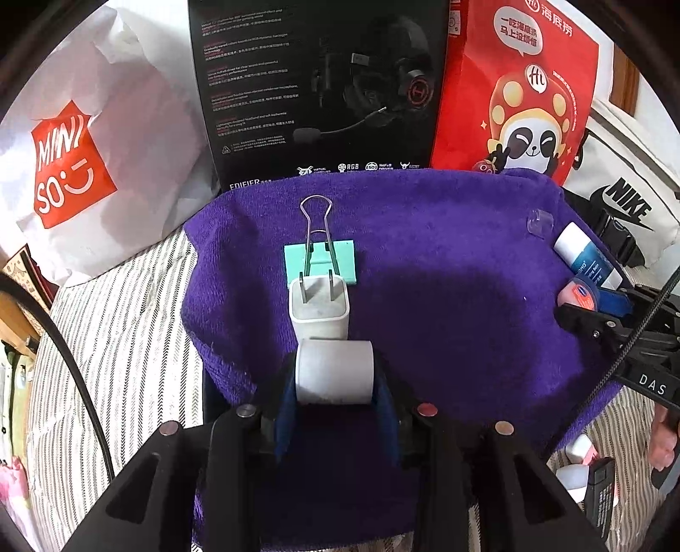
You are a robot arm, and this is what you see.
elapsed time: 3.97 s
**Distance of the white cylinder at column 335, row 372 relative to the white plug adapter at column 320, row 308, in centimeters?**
3.0 centimetres

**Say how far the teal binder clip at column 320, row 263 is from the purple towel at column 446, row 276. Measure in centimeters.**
8.3 centimetres

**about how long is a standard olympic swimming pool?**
an olympic swimming pool is 50 meters long.

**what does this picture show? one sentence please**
it shows a gripper's view of small objects on a purple cloth, with shopping bags and packaging lined up behind it.

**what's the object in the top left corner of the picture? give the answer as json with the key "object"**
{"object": "white miniso bag"}

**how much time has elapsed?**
3.97 seconds have elapsed.

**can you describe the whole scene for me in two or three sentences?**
a gripper is reaching over a purple cloth with a few small items on it, like a white plug and a clip. behind the cloth are some bags and a dark box, all sitting on striped fabric. another gripper and part of a hand show up on the right side.

